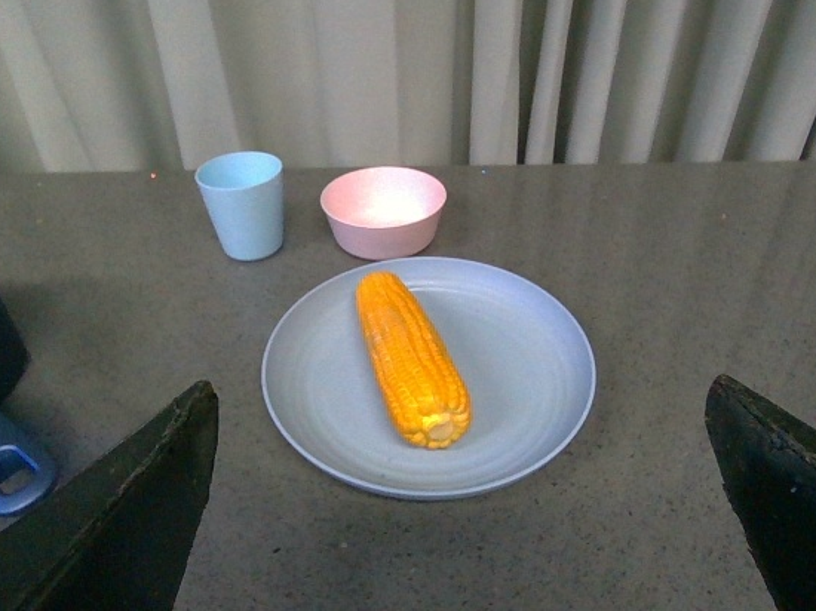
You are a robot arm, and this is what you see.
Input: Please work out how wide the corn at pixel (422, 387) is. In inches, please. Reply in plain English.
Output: To grasp the corn at pixel (422, 387), the gripper must open about 1.9 inches.
